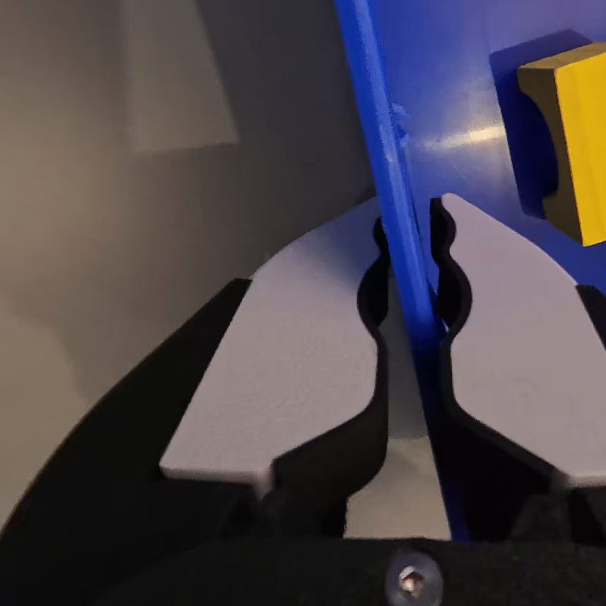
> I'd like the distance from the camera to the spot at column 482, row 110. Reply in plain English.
Seen from the camera, the spot at column 482, row 110 lies at a depth of 157 mm.
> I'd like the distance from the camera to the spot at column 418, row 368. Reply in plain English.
Seen from the camera, the spot at column 418, row 368 lies at a depth of 102 mm.
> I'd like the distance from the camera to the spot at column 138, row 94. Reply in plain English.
Seen from the camera, the spot at column 138, row 94 lies at a depth of 166 mm.
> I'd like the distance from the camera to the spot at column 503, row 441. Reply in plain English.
Seen from the camera, the spot at column 503, row 441 lies at a depth of 66 mm.
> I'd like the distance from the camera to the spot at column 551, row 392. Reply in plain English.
Seen from the camera, the spot at column 551, row 392 lies at a depth of 70 mm.
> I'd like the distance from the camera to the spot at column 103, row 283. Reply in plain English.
Seen from the camera, the spot at column 103, row 283 lies at a depth of 194 mm.
